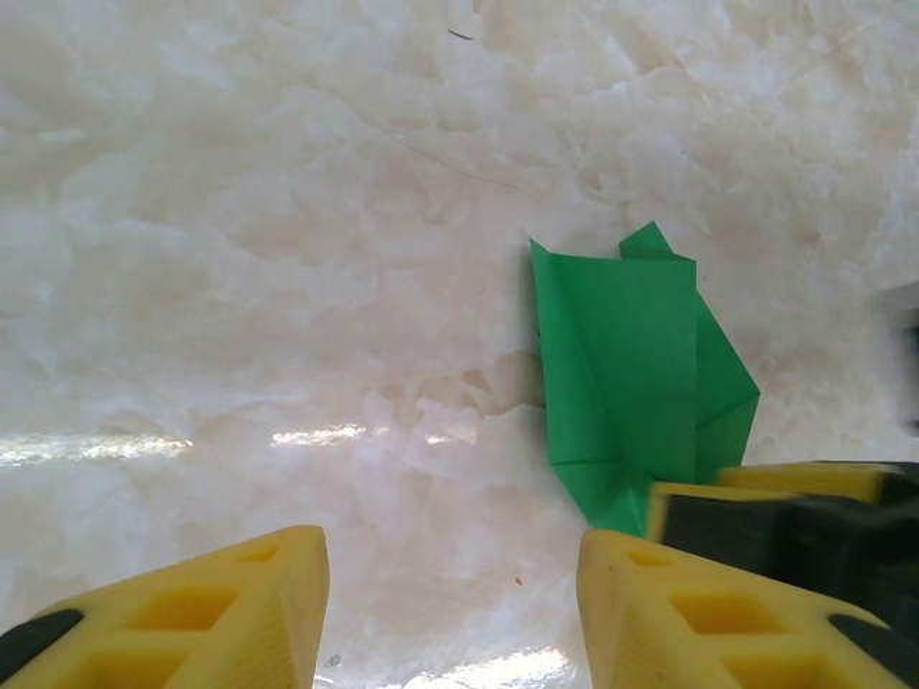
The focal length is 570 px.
For the fingertips to be even with the green paper sheet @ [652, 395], the arm must advance 13.1 cm.
The side offset from the fingertips to the green paper sheet works out to 8.1 cm to the right.
